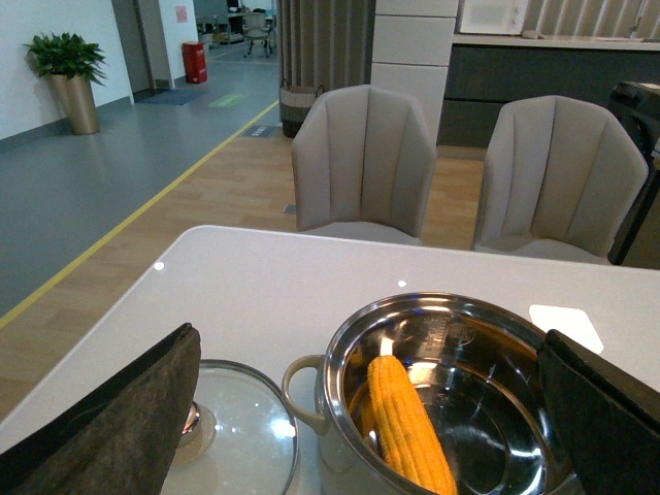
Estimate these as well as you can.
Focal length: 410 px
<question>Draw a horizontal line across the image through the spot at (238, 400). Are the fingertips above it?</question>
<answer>Yes.</answer>
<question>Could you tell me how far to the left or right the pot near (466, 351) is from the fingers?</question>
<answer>It comes to 5.5 in right.</answer>
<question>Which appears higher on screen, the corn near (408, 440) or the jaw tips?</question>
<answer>In the camera image, the jaw tips appear higher than the corn near (408, 440).</answer>
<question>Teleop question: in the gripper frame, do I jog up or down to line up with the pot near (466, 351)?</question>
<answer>It's down in the gripper's frame.</answer>
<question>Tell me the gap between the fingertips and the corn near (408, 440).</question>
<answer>10.6 in, roughly.</answer>
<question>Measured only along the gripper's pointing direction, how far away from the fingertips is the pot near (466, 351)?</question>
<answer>10.0 in ahead.</answer>
